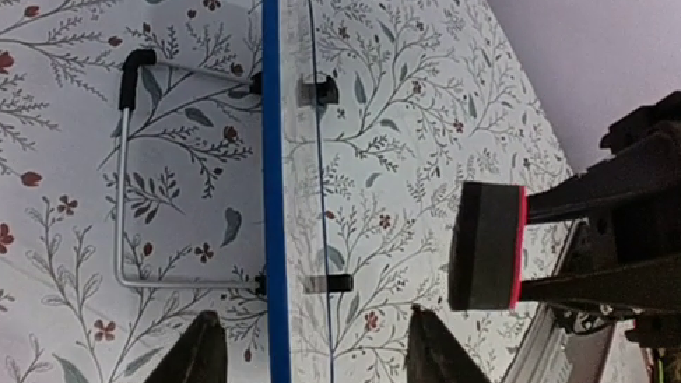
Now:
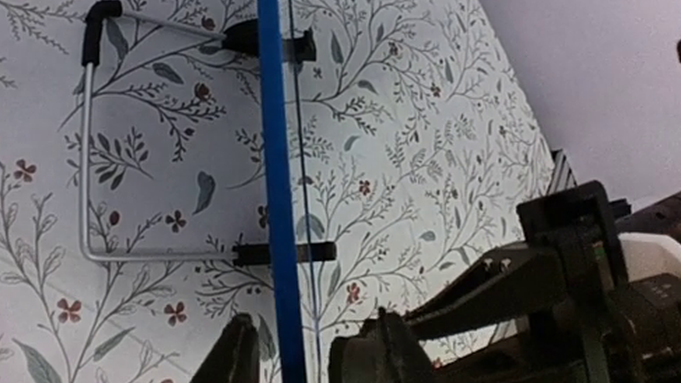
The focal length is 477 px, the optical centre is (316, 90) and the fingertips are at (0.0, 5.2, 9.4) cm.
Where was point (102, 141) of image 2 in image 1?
[138, 180]
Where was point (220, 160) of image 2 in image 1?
[246, 196]
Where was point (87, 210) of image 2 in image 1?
[122, 241]
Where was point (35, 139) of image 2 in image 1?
[77, 177]
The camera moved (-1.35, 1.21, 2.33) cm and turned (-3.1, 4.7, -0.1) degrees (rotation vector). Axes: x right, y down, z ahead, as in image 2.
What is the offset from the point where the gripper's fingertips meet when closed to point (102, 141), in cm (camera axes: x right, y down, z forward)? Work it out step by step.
In image 1: (138, 180)
Lens distortion: too large to triangulate
Depth by eye ≈ 25.1 cm
Right of the camera ≈ -12.1 cm
Down from the camera ≈ 2.9 cm
Offset = (right, down, depth) - fingertips = (-12.1, 2.9, 25.1) - (0.0, 5.2, 9.4) = (-12.1, -2.3, 15.7) cm
Is that point where the fingertips would close? no
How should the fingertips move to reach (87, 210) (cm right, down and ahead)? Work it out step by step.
In image 1: (122, 241)
Lens distortion: too large to triangulate
Depth by eye ≈ 21.4 cm
Right of the camera ≈ -11.4 cm
Down from the camera ≈ 6.0 cm
Offset = (right, down, depth) - fingertips = (-11.4, 6.0, 21.4) - (0.0, 5.2, 9.4) = (-11.4, 0.8, 12.0) cm
Is that point where the fingertips would close? no
